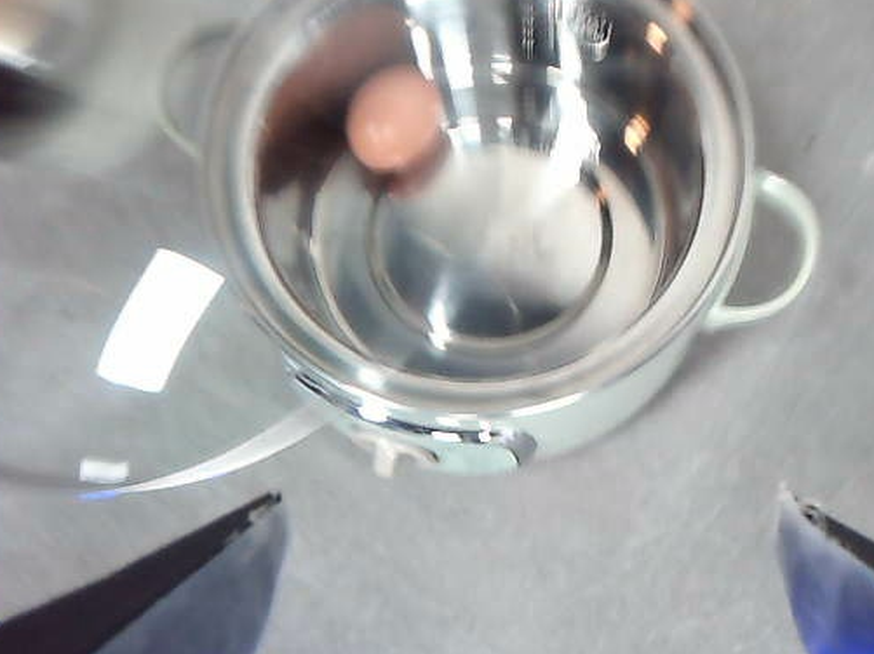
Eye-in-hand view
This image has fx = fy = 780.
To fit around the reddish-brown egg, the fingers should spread 2.2 inches.
